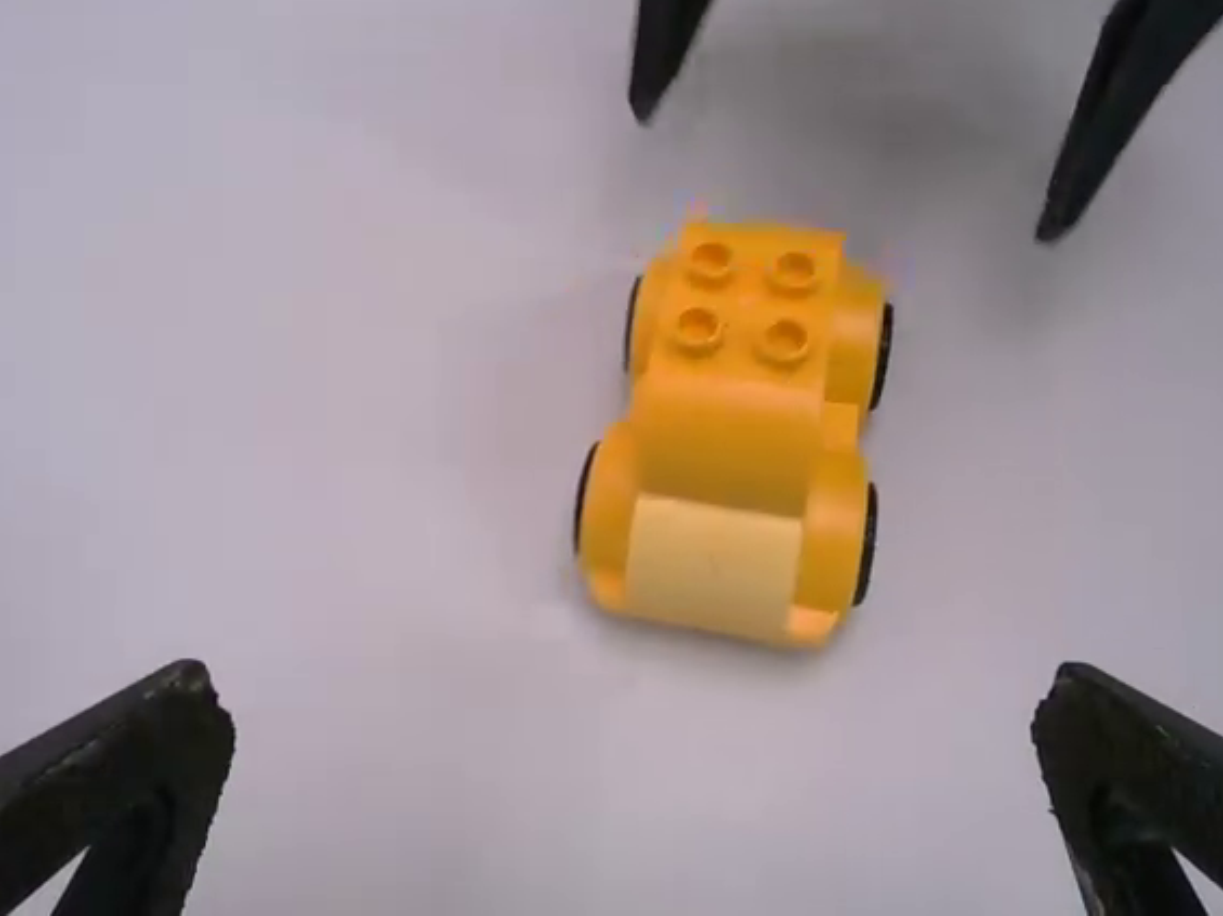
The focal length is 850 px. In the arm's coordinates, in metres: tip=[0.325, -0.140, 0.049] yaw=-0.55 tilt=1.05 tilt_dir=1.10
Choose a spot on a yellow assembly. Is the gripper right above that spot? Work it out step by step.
Yellow assembly: pixel (726, 503)
Going straight down, the gripper lands at: (691, 816)
Gap right in the image ≈ 0.012 m
Gap up in the image ≈ 0.049 m
Image right, in the arm's axes = (cos(yaw), sin(yaw)) = (cos(-0.55), sin(-0.55)) = (0.853, -0.523)
Image up, in the arm's axes = (-sin(yaw), cos(yaw)) = (0.523, 0.853)
Move = gap right * image right + gap up * image up = 0.012 * (0.853, -0.523) + 0.049 * (0.523, 0.853) = (0.036, 0.036) m
New position = tip + move = (0.325, -0.140) + (0.036, 0.036) = (0.361, -0.104) m
Distance to move = sqrt(0.036^2 + 0.036^2) = 0.051 m
Lined up (within 0.02 m)? 0.051 >= 0.02, so no
